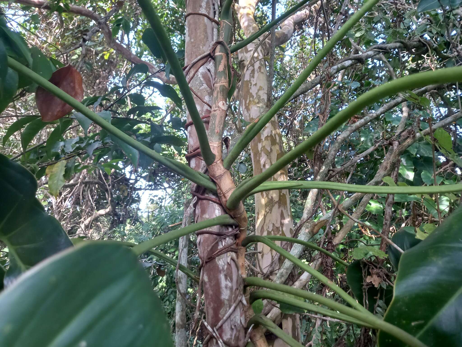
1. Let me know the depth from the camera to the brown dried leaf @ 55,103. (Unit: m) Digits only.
0.649
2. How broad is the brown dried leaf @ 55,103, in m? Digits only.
0.079
